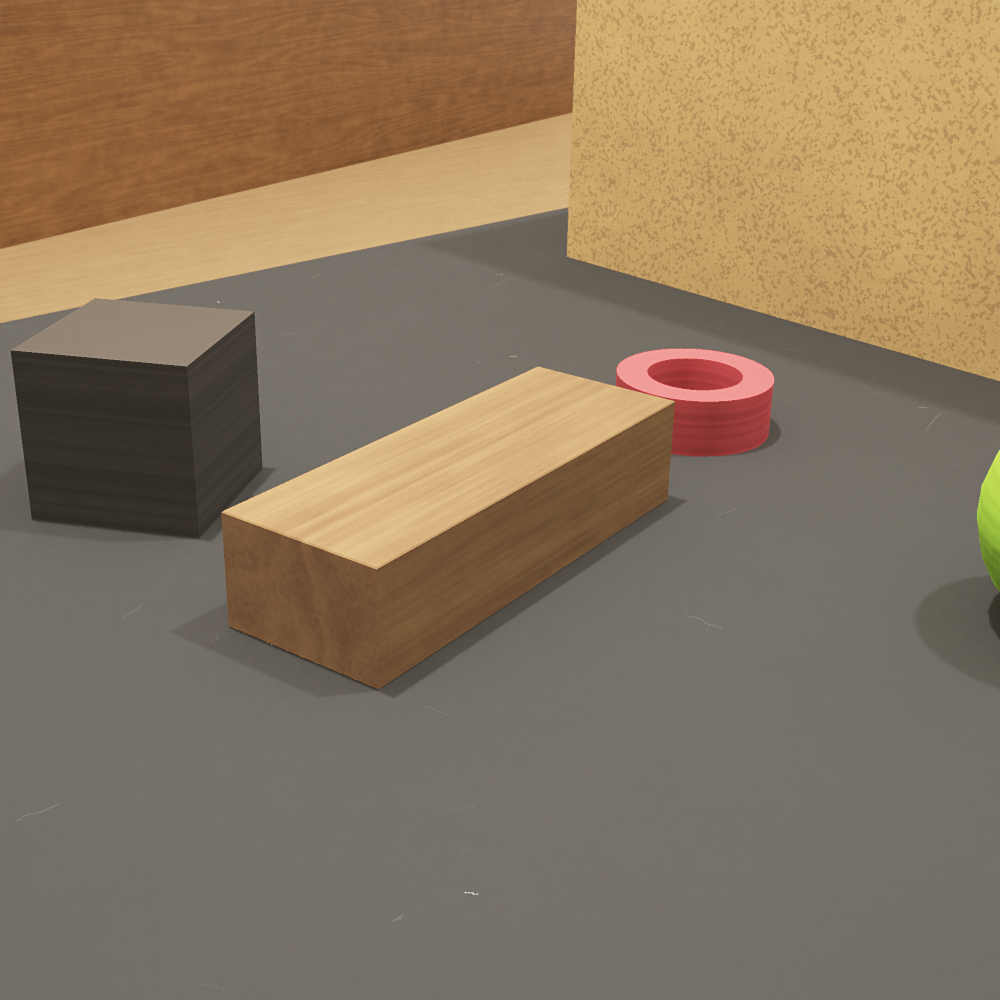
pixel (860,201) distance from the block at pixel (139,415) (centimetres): 31
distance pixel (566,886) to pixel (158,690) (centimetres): 11
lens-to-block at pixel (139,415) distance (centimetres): 39
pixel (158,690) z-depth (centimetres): 33
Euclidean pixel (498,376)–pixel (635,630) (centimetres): 19
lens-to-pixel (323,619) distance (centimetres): 34
